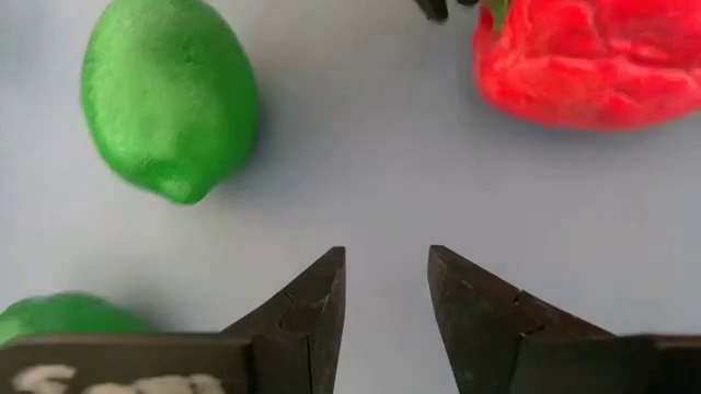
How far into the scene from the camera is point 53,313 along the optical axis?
142mm

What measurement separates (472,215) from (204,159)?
0.347 feet

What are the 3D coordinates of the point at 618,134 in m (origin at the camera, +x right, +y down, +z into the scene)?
(0.098, -0.024, 0.129)

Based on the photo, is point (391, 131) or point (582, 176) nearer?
point (582, 176)

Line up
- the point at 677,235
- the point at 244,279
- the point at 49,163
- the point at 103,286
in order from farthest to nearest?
the point at 49,163, the point at 103,286, the point at 244,279, the point at 677,235

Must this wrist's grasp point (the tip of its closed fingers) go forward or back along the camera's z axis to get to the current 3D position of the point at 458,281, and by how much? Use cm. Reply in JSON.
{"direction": "back", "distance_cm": 2.8}

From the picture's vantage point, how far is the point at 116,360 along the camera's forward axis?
0.115 ft

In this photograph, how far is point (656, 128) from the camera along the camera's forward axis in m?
0.126

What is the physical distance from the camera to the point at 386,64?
159mm

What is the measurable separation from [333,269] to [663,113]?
0.108 meters

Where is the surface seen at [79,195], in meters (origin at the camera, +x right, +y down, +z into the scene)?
(-0.158, -0.002, 0.204)

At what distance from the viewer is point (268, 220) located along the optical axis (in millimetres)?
166

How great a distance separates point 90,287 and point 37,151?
0.321 feet

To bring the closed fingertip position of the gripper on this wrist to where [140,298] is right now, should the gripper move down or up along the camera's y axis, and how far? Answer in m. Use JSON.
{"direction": "down", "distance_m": 0.033}

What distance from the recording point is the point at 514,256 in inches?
5.25

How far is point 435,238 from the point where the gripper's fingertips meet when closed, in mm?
41

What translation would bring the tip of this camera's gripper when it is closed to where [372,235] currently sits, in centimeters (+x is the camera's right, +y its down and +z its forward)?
(-0.1, -0.3, 4.1)

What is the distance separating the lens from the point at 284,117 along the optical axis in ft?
0.561

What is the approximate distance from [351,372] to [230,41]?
0.143 meters

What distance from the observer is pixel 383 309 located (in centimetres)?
14.5

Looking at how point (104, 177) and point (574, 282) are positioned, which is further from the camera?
point (104, 177)

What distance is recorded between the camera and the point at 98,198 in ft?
0.652

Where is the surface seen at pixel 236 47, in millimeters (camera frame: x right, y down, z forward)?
(-46, -61, 142)

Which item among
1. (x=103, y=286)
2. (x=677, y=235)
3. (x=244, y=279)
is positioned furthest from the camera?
(x=103, y=286)

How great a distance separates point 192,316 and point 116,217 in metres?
0.073

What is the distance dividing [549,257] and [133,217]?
0.200 metres
